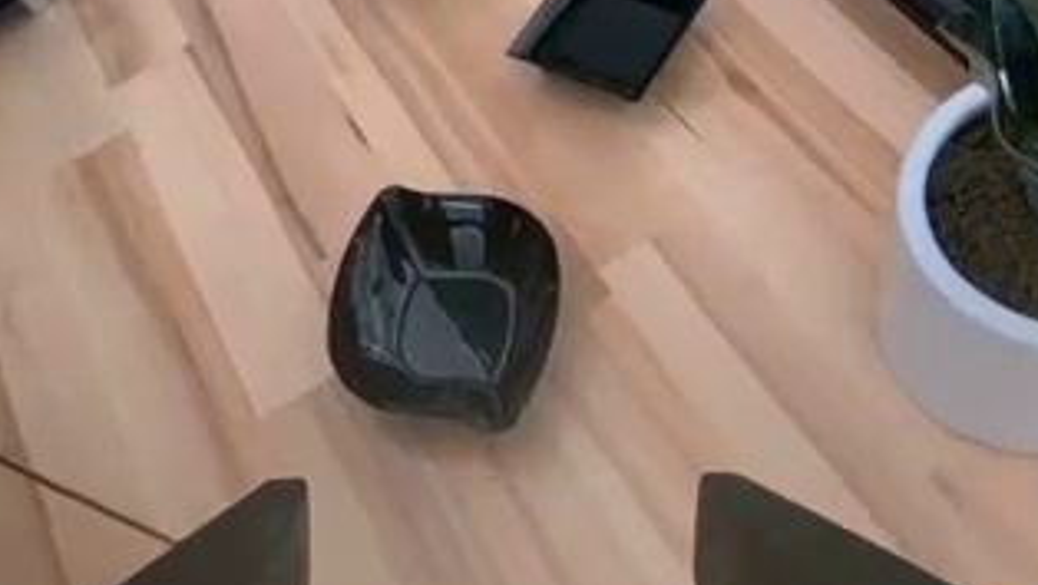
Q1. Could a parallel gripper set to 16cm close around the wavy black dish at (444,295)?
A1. Yes.

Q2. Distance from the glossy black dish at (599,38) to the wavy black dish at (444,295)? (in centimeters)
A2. 14.2cm

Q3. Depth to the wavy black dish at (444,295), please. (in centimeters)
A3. Maybe 37.6cm.

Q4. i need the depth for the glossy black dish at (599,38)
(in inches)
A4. The depth is 17.3in.

